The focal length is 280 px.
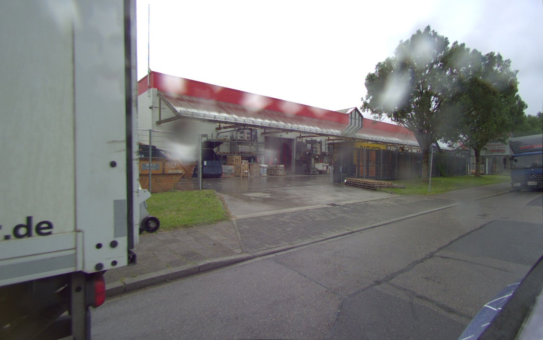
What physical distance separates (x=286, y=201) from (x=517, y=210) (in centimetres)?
775

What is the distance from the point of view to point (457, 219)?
314 inches

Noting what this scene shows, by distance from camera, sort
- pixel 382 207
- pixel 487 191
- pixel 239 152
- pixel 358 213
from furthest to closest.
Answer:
pixel 239 152, pixel 487 191, pixel 382 207, pixel 358 213

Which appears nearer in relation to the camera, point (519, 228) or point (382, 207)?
point (519, 228)

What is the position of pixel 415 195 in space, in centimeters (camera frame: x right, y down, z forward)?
(717, 132, 1365)

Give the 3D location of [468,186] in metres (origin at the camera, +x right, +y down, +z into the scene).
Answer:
(14.47, 1.32, 20.24)

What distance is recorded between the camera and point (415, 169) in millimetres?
27160

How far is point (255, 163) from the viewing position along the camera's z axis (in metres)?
30.3

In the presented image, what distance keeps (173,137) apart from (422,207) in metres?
21.5

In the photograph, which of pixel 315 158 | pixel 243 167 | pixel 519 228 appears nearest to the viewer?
pixel 519 228

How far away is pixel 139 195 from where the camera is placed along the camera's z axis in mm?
10071

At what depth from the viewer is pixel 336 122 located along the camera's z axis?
137 ft

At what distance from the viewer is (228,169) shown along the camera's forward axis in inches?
950

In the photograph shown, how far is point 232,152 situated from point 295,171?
35.4ft

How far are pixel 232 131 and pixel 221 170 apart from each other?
22.8ft

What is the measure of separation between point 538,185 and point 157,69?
23653mm

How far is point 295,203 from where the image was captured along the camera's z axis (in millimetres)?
10110

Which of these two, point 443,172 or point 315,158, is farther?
point 315,158

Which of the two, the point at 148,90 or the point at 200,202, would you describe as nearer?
the point at 148,90

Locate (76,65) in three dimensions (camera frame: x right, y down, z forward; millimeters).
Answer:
(-793, -403, 1166)

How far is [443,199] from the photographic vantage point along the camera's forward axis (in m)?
12.7

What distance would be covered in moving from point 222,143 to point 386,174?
15949 millimetres

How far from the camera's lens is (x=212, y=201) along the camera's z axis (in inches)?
359
